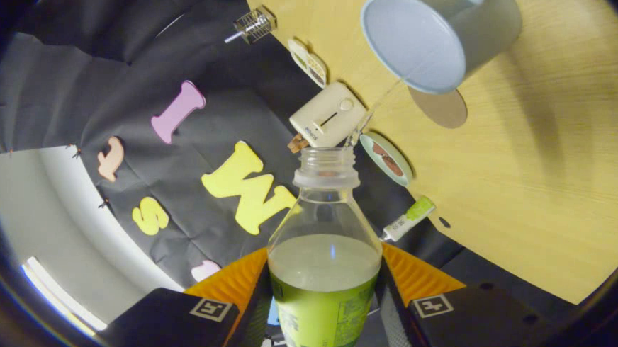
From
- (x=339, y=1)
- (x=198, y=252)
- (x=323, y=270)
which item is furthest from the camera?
(x=198, y=252)

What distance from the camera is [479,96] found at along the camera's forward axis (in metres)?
0.179

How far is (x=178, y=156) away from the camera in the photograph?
2.883ft

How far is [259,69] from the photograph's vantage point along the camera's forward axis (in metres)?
0.760

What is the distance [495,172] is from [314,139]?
36.8cm

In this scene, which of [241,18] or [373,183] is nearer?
[241,18]

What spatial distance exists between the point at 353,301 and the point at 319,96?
0.462m

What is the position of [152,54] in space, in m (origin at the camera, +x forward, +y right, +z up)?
(0.746, -0.773, 0.614)

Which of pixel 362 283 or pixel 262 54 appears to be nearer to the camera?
pixel 362 283

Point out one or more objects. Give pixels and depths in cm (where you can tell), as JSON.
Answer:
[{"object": "table", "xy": [574, 190]}, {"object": "round brown coaster", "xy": [441, 108], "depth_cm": 26.1}, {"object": "cup", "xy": [439, 30]}, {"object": "thin stream", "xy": [379, 101]}, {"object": "bottle", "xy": [324, 260], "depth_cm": 10.0}]

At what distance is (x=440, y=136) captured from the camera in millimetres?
319

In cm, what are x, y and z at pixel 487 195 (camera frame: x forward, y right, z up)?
(29.4, 29.5, -5.3)

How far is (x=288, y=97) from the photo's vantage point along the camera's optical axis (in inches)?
30.81

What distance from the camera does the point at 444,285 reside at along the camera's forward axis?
7.9 cm

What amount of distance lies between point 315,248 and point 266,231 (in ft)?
2.877

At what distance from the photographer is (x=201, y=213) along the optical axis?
0.933 m

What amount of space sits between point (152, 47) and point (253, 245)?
1183 mm

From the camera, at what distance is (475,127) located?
0.731 ft
